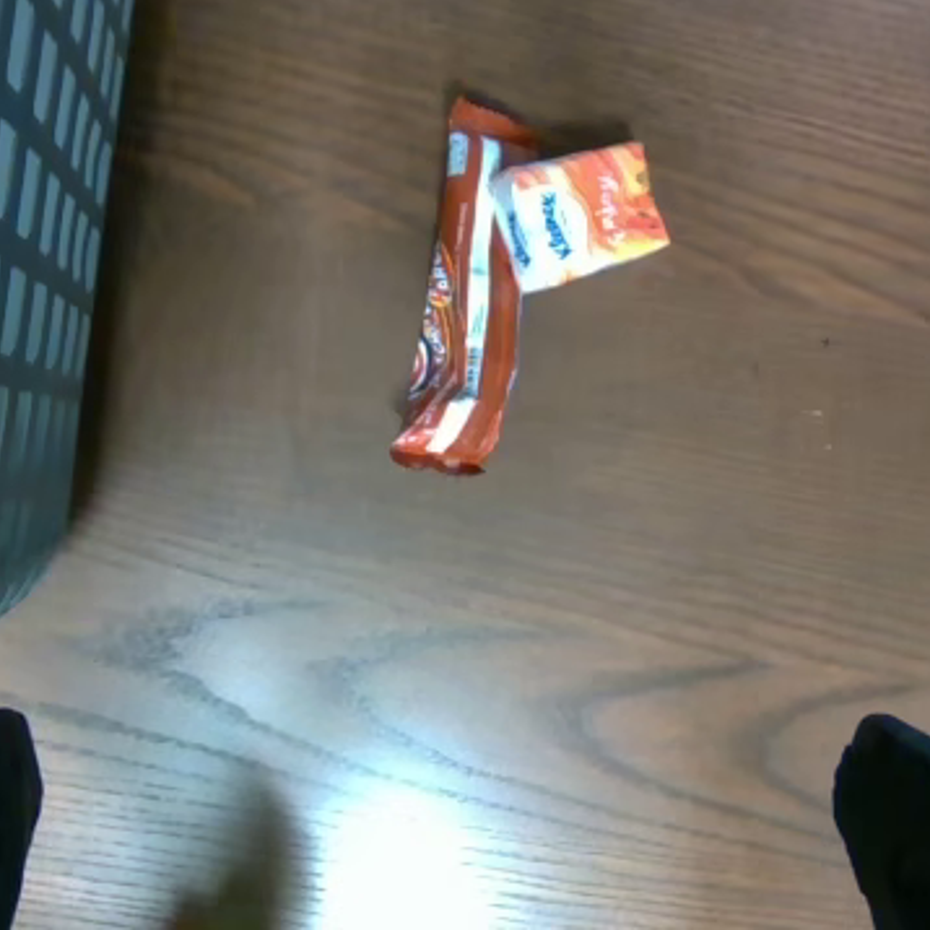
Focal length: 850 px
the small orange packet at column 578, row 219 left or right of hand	Right
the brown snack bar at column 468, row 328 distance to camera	0.376 m
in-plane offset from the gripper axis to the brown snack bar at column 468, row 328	Right 0.016 m, down 0.040 m
